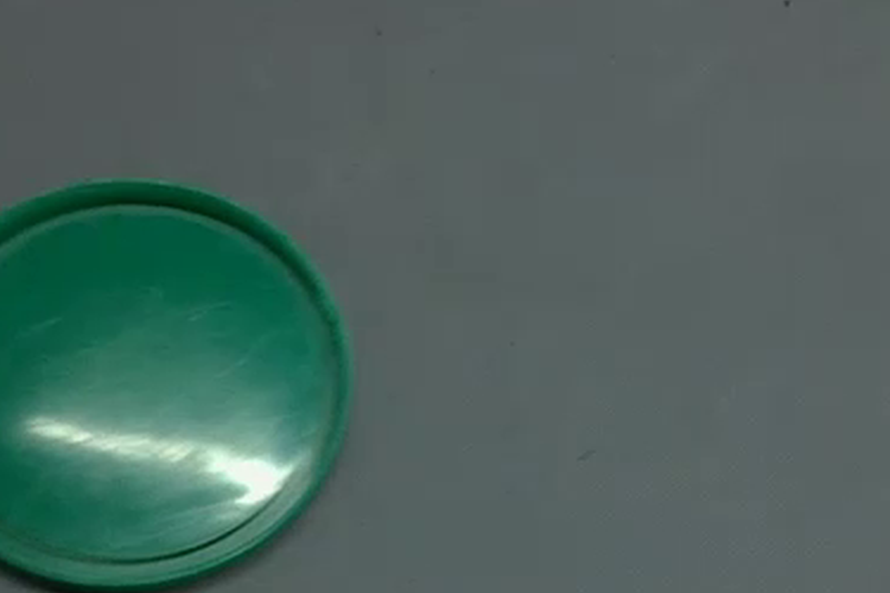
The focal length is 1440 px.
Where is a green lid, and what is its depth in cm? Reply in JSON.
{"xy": [124, 366], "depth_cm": 28.8}
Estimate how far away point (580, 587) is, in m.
0.287
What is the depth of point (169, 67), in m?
0.314
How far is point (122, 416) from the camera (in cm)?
28.4
